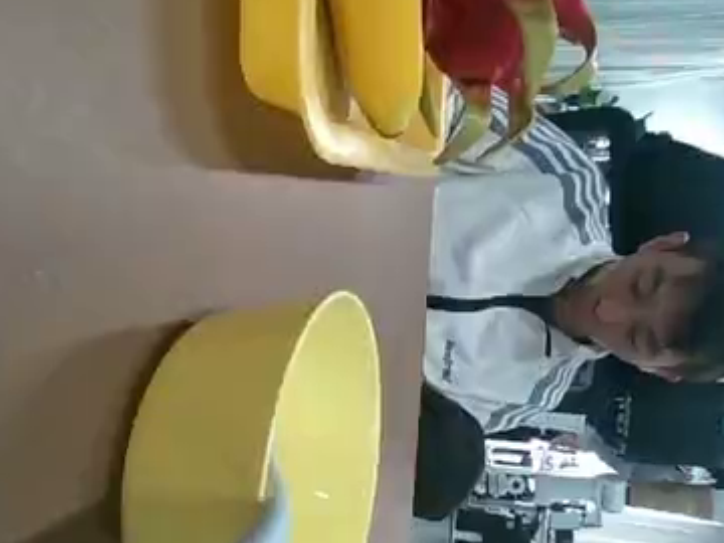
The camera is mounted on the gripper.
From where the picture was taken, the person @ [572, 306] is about 1026 mm away.
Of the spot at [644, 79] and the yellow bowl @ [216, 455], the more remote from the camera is the spot at [644, 79].
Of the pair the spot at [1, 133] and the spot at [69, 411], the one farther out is the spot at [69, 411].
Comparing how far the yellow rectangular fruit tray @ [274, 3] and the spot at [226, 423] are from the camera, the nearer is the spot at [226, 423].
